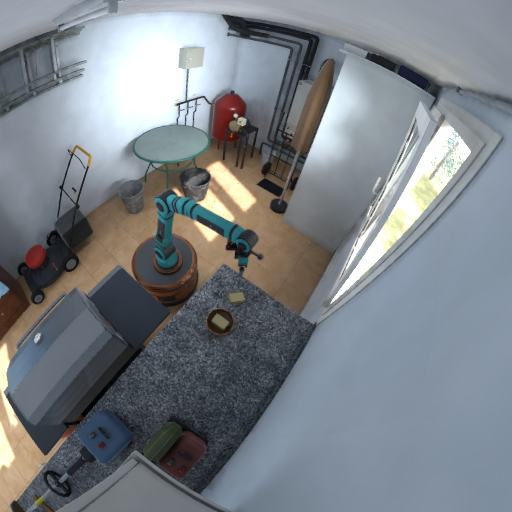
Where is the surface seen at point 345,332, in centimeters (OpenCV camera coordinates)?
(32.7, 28.0, 78.3)

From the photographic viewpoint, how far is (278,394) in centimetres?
100.7

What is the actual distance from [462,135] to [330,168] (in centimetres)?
171.9

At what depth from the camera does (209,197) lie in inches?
119.55

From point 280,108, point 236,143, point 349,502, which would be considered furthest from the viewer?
point 236,143

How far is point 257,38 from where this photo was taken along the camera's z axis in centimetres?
246.7

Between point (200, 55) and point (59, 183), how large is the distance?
2339 millimetres

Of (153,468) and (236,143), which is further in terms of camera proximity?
(236,143)

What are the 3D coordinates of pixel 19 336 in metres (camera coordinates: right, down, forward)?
(-2.551, 0.868, 1.487)

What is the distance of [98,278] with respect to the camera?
210.6cm

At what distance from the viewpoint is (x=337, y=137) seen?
1896 millimetres

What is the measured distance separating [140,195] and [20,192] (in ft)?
4.770

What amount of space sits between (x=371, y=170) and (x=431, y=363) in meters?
2.067

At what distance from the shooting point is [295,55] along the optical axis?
244.1 centimetres

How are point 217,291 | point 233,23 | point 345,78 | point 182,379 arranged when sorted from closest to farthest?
point 182,379 → point 217,291 → point 345,78 → point 233,23

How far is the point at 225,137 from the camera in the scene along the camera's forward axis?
10.568ft

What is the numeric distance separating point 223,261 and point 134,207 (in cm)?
129.9

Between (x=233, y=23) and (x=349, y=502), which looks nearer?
(x=349, y=502)

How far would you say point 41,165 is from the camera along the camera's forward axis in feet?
5.067

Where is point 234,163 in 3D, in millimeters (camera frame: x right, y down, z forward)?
(-348, -1496, 3579)

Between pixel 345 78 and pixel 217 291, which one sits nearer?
pixel 217 291

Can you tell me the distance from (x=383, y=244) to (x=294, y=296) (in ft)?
22.204

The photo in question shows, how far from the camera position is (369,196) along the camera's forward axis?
82.78 inches
